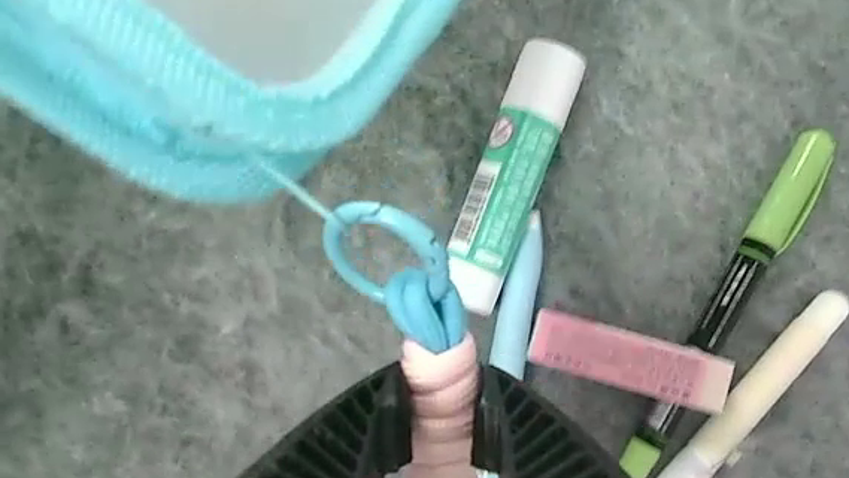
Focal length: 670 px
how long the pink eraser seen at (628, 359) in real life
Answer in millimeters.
60 mm or so.
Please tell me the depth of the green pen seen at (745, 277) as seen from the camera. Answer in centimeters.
It's about 21.5 cm away.
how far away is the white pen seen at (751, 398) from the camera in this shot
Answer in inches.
Estimated at 8.5 in.
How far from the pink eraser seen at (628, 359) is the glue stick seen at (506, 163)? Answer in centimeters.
Estimated: 6.8 cm.
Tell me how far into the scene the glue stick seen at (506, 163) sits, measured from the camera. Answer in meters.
The glue stick seen at (506, 163) sits about 0.195 m away.
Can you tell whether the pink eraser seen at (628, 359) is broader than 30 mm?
no
